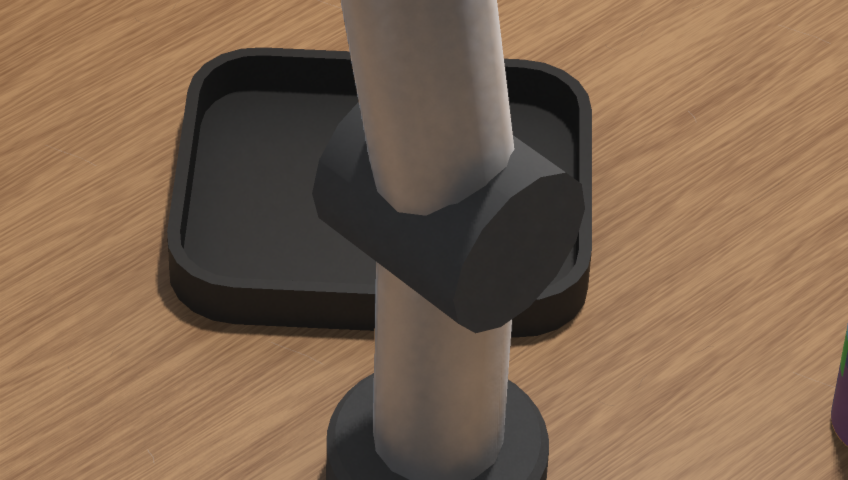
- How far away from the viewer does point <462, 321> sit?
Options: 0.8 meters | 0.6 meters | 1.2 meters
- 1.2 meters
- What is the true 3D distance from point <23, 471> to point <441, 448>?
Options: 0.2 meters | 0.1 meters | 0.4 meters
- 0.2 meters
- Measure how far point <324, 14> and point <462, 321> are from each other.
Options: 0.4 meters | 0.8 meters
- 0.4 meters
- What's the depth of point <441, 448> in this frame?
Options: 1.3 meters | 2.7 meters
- 1.3 meters
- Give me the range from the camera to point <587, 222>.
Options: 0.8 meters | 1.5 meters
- 1.5 meters
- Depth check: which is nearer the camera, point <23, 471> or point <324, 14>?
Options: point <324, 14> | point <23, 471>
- point <23, 471>
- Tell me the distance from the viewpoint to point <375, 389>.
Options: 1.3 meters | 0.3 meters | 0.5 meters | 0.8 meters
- 1.3 meters
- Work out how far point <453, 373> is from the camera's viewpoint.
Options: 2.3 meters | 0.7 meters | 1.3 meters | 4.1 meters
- 1.3 meters
